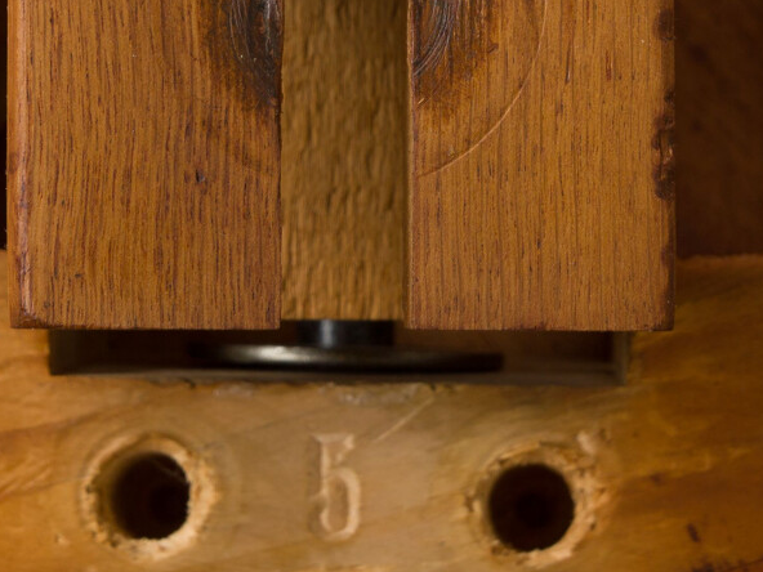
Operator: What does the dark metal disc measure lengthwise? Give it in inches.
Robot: Roughly 1.1 in.
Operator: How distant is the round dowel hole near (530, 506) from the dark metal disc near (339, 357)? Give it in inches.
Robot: Close to 1.3 in.
